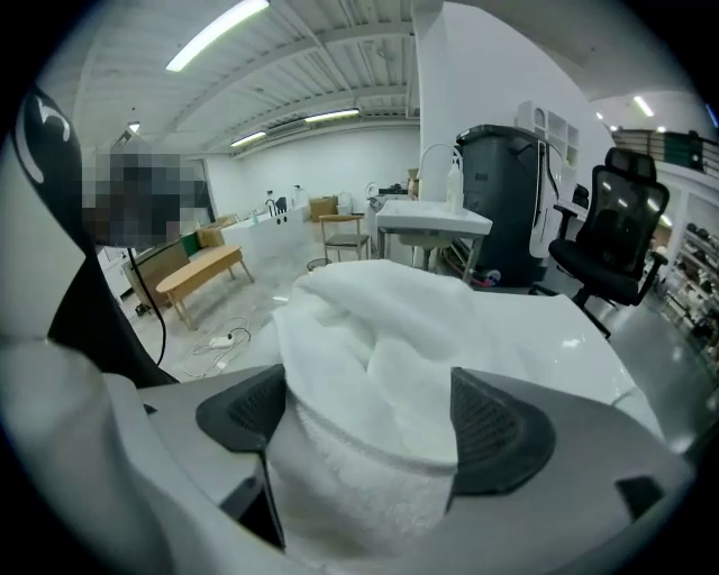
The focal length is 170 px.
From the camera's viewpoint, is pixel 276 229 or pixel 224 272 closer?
pixel 224 272

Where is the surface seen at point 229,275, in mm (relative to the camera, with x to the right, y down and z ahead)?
(-1903, -147, 2076)

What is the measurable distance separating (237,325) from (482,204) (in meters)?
2.061

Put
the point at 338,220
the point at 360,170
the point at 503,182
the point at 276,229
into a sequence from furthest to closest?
the point at 360,170 > the point at 276,229 > the point at 338,220 > the point at 503,182

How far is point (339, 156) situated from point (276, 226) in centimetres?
311.7

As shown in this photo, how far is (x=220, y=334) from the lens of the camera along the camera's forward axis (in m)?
1.166

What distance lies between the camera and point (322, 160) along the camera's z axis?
13.776ft

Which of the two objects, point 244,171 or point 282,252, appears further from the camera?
point 244,171

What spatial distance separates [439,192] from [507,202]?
0.571 m

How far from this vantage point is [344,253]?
250.1 cm

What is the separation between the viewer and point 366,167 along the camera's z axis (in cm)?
418.9

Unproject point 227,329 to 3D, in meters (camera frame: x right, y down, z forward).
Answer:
(-1.156, 0.377, 1.210)

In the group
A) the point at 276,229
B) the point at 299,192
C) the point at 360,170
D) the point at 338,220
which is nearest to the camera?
the point at 338,220

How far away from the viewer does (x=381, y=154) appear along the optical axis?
3920 millimetres

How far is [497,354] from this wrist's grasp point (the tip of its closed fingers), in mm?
161

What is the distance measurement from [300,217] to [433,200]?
9.410 ft

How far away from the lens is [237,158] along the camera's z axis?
4.099m

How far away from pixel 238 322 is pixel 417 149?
5.292m

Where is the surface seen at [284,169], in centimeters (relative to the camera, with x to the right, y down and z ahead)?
(-241.4, -366.7, 441.7)

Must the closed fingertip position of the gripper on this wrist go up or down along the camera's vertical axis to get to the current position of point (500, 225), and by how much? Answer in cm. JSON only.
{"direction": "up", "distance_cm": 42.9}

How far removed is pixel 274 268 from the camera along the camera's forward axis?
2180mm

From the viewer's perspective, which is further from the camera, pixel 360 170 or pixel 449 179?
pixel 360 170

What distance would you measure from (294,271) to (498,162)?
87.75 inches

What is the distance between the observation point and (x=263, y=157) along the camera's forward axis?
4.251 metres

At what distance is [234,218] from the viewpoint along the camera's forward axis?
3891 mm

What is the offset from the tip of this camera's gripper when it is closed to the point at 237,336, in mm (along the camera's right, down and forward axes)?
(-990, 353, 1045)

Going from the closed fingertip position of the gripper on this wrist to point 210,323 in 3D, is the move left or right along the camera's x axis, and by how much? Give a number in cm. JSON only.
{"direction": "left", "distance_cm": 141.1}
